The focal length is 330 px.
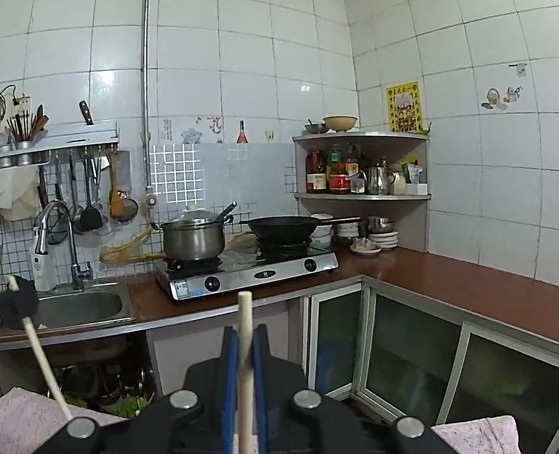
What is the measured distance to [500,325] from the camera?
852mm

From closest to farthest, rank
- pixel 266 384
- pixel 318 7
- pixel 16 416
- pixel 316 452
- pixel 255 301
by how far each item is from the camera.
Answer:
pixel 316 452 < pixel 266 384 < pixel 16 416 < pixel 255 301 < pixel 318 7

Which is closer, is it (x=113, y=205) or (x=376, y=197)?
(x=113, y=205)

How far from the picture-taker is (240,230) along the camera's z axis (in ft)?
5.659

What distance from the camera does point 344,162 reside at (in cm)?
180.2

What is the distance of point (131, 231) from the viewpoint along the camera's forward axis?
142.7 cm

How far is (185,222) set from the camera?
119.3cm

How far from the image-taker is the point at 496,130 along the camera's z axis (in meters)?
1.305

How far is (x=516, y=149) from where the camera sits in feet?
4.030

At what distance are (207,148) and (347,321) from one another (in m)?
1.058

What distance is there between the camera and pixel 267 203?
1816mm

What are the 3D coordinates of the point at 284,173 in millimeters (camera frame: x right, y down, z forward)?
(31, -300, 1856)

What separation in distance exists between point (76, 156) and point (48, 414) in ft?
3.596

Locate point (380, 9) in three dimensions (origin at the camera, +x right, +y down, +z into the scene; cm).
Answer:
(67.9, -139.0, 174.2)

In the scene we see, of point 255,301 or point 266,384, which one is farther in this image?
point 255,301

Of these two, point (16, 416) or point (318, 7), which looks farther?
point (318, 7)

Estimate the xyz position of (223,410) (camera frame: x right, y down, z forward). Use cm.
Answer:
(-1.3, 4.6, 7.4)

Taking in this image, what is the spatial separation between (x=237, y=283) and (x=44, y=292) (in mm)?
860

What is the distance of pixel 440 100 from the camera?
5.085 ft

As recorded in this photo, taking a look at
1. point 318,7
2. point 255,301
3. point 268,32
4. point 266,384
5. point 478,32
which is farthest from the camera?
point 318,7

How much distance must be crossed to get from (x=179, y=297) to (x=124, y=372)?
64.1cm

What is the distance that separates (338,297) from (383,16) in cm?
171.6

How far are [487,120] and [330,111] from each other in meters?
0.961
